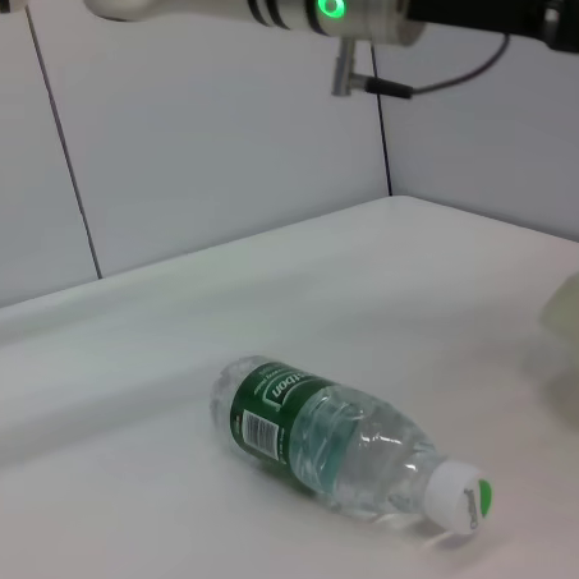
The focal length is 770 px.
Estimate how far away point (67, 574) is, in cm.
42.4
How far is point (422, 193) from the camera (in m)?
0.96
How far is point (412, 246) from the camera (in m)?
0.81
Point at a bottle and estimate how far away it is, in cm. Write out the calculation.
Position in the image: (334, 436)
Opposite edges: (321, 496), (381, 400)
Span in the image = √((381 − 321)² + (496 − 400)²) = 113 px
True span ≈ 6.0 cm
Depth = focal length × true span ÷ span in the image = 770 × 6.0 ÷ 113 = 40.9 cm
